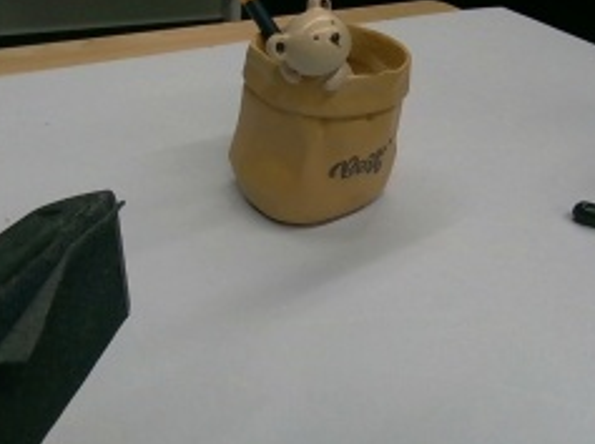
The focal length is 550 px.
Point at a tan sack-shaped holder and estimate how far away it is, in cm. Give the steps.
Position in the image: (312, 149)
Edges: (241, 110), (394, 137)
Span in the image = sqrt((394 - 241)^2 + (137 - 110)^2) = 155 px
Physical span ≈ 7.4 cm
Depth = focal length * physical span / span in the image = 550 * 7.4 / 155 = 26.3 cm
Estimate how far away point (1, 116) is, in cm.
31.3
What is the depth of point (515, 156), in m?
0.354
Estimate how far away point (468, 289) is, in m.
0.244
